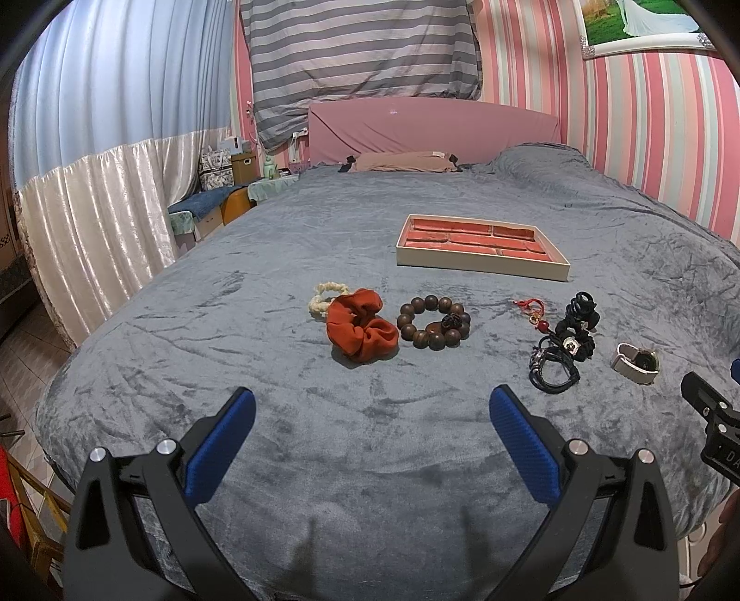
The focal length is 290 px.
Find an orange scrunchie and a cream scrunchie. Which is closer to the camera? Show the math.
Orange scrunchie: at (366, 336), depth: about 30.7 cm
Cream scrunchie: at (319, 305), depth: about 36.9 cm
Comparison: 30.7 < 36.9
Closer: orange scrunchie
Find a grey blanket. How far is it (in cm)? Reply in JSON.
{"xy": [373, 481], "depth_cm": 19.1}
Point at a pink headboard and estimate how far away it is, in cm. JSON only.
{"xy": [471, 130], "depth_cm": 170.8}
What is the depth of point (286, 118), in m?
1.82
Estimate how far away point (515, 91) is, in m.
1.56
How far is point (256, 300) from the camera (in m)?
0.43
